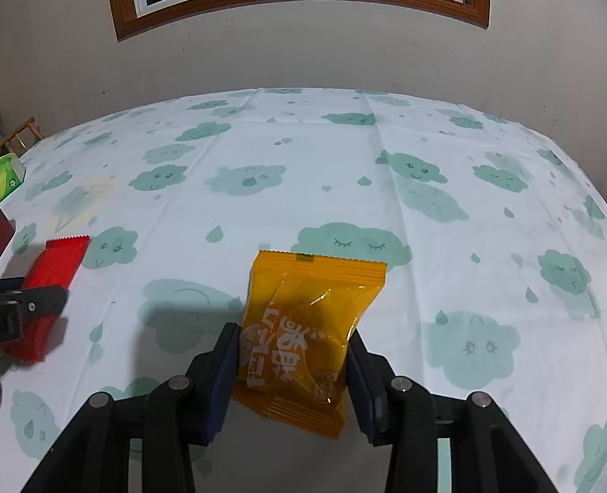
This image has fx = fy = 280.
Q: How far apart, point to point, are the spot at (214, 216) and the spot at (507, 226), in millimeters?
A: 230 mm
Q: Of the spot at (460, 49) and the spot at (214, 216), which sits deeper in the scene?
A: the spot at (460, 49)
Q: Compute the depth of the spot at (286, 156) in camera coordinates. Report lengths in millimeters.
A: 245 mm
